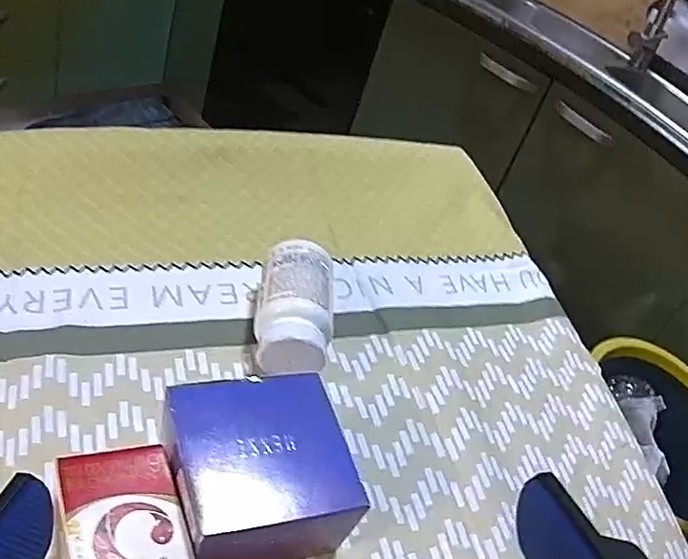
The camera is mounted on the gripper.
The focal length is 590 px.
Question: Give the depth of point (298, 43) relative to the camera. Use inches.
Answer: 55.3 in.

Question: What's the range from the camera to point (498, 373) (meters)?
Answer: 0.412 m.

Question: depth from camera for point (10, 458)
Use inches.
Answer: 10.0 in.

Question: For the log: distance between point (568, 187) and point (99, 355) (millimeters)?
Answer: 891 mm.

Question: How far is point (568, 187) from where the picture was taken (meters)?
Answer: 0.992 m.

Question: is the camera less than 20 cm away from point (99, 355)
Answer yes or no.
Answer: No.

